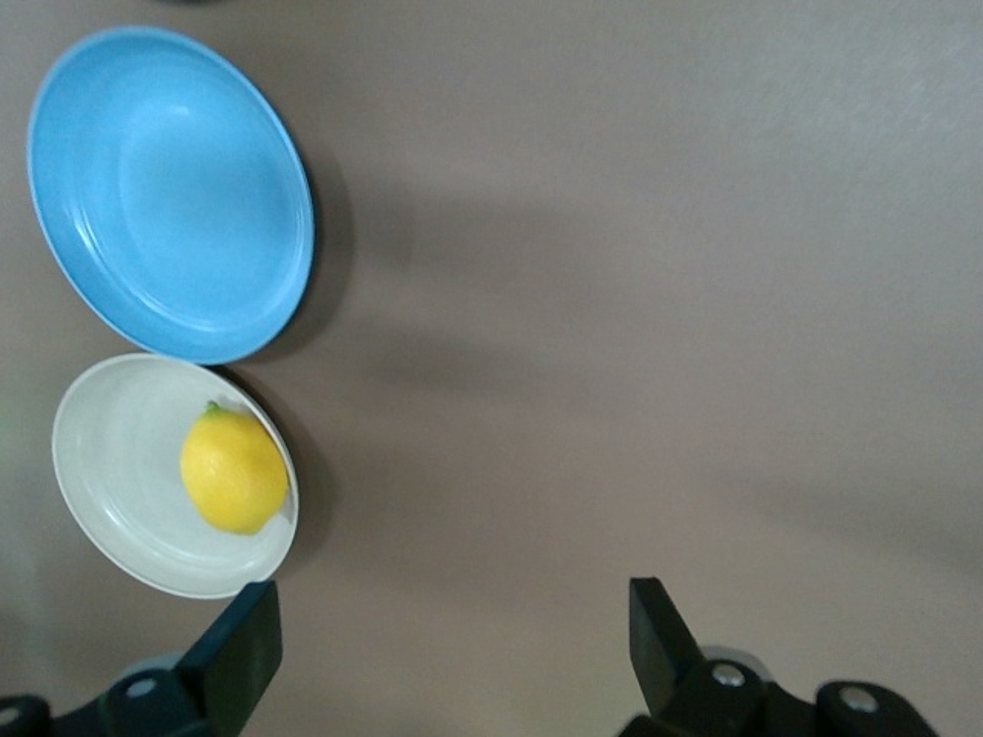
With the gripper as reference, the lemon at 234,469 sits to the left.
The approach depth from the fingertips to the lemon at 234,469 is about 0.218 meters.
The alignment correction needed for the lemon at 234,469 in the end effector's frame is 0.156 meters to the left and 0.029 meters down.
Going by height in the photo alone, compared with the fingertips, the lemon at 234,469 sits higher.
